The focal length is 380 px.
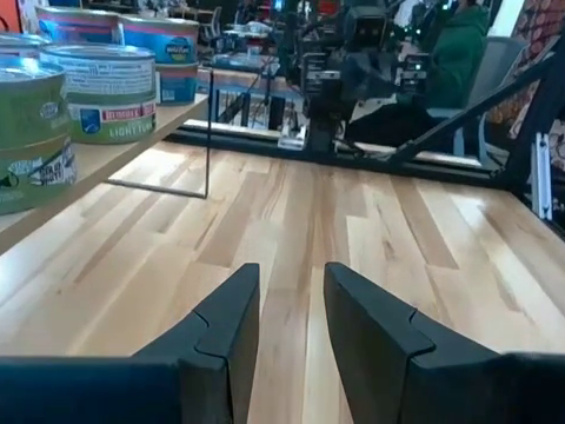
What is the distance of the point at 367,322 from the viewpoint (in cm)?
7.4

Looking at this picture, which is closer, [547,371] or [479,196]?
[547,371]

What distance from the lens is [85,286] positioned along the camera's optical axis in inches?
13.94

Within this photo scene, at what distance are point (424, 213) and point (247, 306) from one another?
56.8 cm

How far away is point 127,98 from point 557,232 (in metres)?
0.629

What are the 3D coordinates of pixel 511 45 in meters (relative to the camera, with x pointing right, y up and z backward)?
(1.583, 1.155, -2.720)

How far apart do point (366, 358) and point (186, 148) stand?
700 mm

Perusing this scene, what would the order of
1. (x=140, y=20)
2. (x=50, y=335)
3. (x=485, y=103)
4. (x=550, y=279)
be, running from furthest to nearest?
1. (x=485, y=103)
2. (x=550, y=279)
3. (x=140, y=20)
4. (x=50, y=335)

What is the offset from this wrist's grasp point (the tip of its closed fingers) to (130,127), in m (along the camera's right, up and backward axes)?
(-0.123, 0.085, -0.180)

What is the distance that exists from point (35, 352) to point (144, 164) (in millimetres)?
406

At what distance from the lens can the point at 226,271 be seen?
0.406 m

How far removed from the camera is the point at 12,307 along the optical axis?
317 mm

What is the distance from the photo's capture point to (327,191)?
0.629 m

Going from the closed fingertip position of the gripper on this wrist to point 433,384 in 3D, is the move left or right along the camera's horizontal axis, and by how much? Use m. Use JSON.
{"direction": "right", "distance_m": 0.017}

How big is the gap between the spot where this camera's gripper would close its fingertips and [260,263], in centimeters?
32.1

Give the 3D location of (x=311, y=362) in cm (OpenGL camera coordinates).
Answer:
(2.3, -12.3, -31.2)

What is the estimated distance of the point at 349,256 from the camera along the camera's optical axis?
46.3 centimetres

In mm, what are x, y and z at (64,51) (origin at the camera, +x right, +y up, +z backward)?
(-156, 115, -263)

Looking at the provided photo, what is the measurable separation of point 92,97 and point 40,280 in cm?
19.7

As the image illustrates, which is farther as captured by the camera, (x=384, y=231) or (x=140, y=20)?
(x=384, y=231)

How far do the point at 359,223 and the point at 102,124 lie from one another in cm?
36.8

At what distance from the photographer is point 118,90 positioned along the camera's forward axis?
27.2 centimetres

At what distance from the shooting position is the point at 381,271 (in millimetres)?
443

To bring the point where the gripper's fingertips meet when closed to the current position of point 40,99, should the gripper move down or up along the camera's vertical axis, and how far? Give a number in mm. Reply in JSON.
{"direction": "up", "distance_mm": 74}

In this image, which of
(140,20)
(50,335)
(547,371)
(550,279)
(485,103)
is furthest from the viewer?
(485,103)

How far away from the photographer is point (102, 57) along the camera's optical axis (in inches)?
10.22

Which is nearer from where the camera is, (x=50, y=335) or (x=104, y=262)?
(x=50, y=335)
